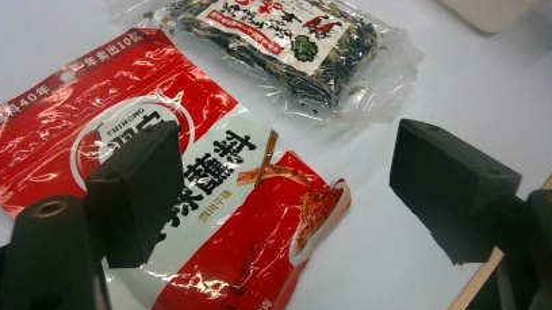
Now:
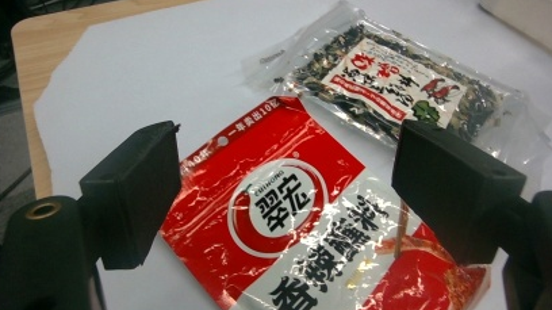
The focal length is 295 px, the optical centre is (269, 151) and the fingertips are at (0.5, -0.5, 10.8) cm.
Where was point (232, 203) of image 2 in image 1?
[76, 144]
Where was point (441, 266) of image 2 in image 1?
[299, 189]
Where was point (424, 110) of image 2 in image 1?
[303, 45]
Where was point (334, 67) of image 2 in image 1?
[213, 2]
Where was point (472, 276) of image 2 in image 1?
[327, 196]
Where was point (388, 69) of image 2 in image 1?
[271, 5]
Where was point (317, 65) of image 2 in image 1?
[194, 1]
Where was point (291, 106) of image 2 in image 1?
[155, 40]
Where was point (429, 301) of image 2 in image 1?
[281, 223]
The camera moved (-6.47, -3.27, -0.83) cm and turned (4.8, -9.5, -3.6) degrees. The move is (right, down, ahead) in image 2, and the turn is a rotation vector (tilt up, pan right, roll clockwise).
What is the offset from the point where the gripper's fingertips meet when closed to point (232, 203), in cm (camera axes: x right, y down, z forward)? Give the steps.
In image 1: (76, 144)
Lens distortion: small
Corrected for the turn = (76, 144) rotated by (-4.8, 9.5, 3.6) degrees = (140, 159)
Disparity in x = 140 - 232 = -92 px
Pixels from centre = 140 - 269 = -129 px
Depth = (focal length * move right - pixels from centre * move ahead) / disparity = (295 * (-6.47) - (-129) * (-0.83)) / (-92) = (-1908.65 - 107.07) / (-92) = -2015.72 / (-92) = 21.9 cm
Right of the camera = (x - centre x) * depth / focal length = (232 - 269) * 21.9 / 295 = -2.7 cm
Down from the camera = (y - centre y) * depth / focal length = (203 - 151) * 21.9 / 295 = 3.9 cm
Offset = (right, down, depth) - fingertips = (-2.7, 3.9, 21.9) - (0.5, -0.5, 10.8) = (-3.2, 4.4, 11.1) cm
Between the fingers? no
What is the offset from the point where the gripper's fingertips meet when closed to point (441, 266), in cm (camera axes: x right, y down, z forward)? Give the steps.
In image 1: (299, 189)
Lens distortion: small
Corrected for the turn = (299, 189) rotated by (-4.8, 9.5, 3.6) degrees = (347, 220)
Disparity in x = 347 - 441 = -94 px
Pixels from centre = 347 - 269 = 78 px
Depth = (focal length * move right - pixels from centre * move ahead) / disparity = (295 * (-6.47) - 78 * (-0.83)) / (-94) = (-1908.65 - (-64.74)) / (-94) = -1843.91 / (-94) = 19.6 cm
Right of the camera: about 11.6 cm
Down from the camera: about 7.7 cm
Offset = (right, down, depth) - fingertips = (11.6, 7.7, 19.6) - (0.5, -0.5, 10.8) = (11.1, 8.2, 8.8) cm
Between the fingers? no
